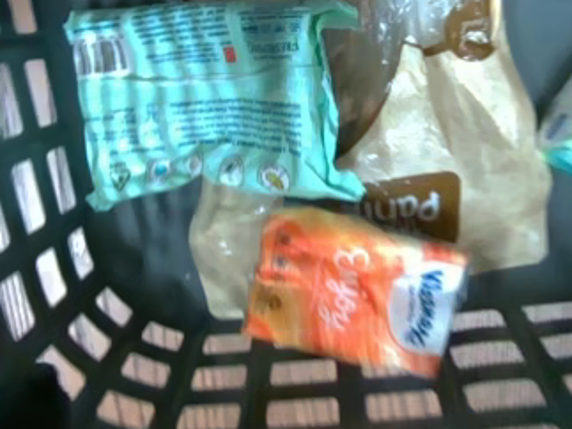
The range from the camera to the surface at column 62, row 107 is 24 cm.
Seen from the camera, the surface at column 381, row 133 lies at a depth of 22 cm.
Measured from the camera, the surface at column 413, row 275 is 20 cm away.
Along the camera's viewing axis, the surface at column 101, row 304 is 25 cm out.
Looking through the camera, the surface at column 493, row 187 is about 23 cm away.
